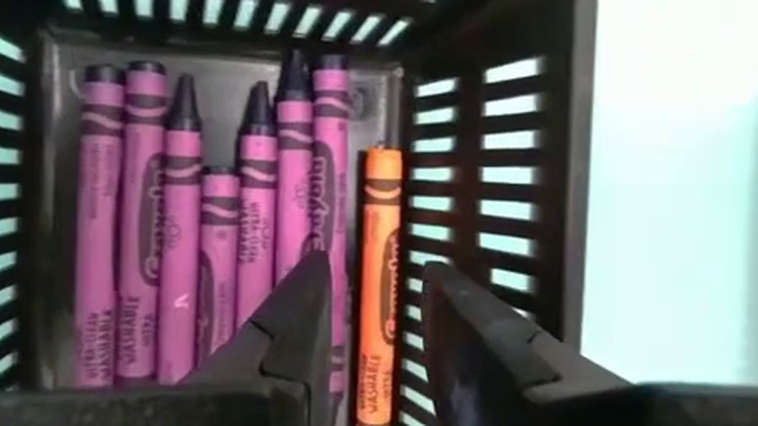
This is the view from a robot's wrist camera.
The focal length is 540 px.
Should a hand pushing the purple crayon at 101,109 toward the gripper rest on its left side, camera's view?
(A) no
(B) yes
B

To slide the orange crayon at 383,176 away from the pink-purple crayon at 182,141, which way should I push it, left or right, from the camera's view?
(A) left
(B) right
B

Seen from the camera, which direction should I sweep my arm to get from the orange crayon at 383,176 over to the pink-purple crayon at 182,141: left or right?
(A) left
(B) right
A

Is the purple crayon at 101,109 lost if only the left half of the frame is kept?
(A) yes
(B) no
B

